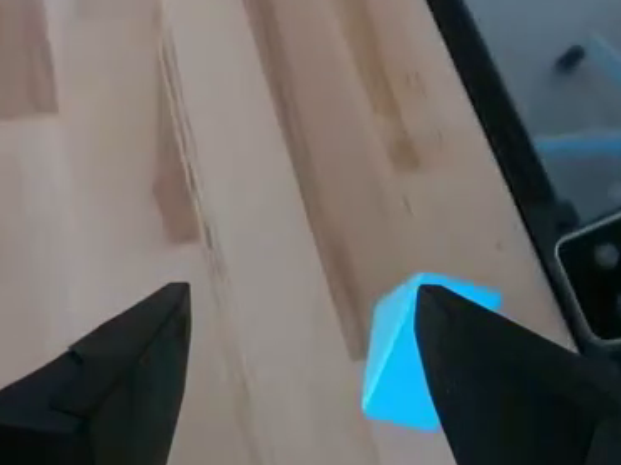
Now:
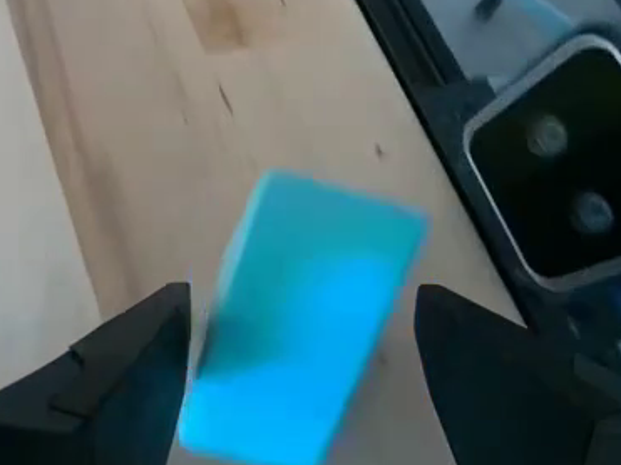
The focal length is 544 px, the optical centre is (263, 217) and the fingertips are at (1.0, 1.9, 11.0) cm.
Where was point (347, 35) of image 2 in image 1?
[482, 167]
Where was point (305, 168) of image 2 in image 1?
[452, 256]
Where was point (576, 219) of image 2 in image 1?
[620, 306]
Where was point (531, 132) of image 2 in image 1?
[598, 251]
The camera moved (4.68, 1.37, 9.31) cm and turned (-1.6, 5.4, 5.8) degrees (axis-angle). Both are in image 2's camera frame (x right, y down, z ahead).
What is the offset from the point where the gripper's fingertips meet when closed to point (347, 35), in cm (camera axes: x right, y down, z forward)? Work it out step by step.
Match in image 1: (482, 167)
Lens distortion: small
With the camera's turn undone = (482, 167) rotated by (1.6, -5.4, -5.8) degrees = (418, 135)
Parallax in y = 135 − 35 = 100 px
Pixels from centre = 135 − 217 = -82 px
Depth = (focal length × move down − pixels from centre × move ahead) / parallax = (544 × 1.37 − (-82) × 9.31) / 100 = (745.28 − (-763.42)) / 100 = 1508.7 / 100 = 15.1 cm
Right of the camera = (x − centre x) × depth / focal length = (347 − 263) × 15.1 / 544 = 2.3 cm
Down from the camera = (y − centre y) × depth / focal length = (35 − 217) × 15.1 / 544 = -5.1 cm
Offset = (right, down, depth) − fingertips = (2.3, -5.1, 15.1) − (1.0, 1.9, 11.0) = (1.3, -7.0, 4.1) cm
Between the fingers? no
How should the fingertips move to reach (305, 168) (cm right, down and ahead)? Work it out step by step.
Match in image 1: (452, 256)
Lens distortion: small
With the camera's turn undone = (452, 256) rotated by (1.6, -5.4, -5.8) degrees = (398, 224)
Parallax in x = 398 − 305 = 93 px
Pixels from centre = 398 − 263 = 135 px
Depth = (focal length × move right − pixels from centre × move ahead) / parallax = (544 × 4.68 − 135 × 9.31) / 93 = (2545.92 − 1256.85) / 93 = 1289.07 / 93 = 13.9 cm
Right of the camera = (x − centre x) × depth / focal length = (305 − 263) × 13.9 / 544 = 1.1 cm
Down from the camera = (y − centre y) × depth / focal length = (168 − 217) × 13.9 / 544 = -1.3 cm
Offset = (right, down, depth) − fingertips = (1.1, -1.3, 13.9) − (1.0, 1.9, 11.0) = (0.1, -3.2, 2.9) cm
Between the fingers? no
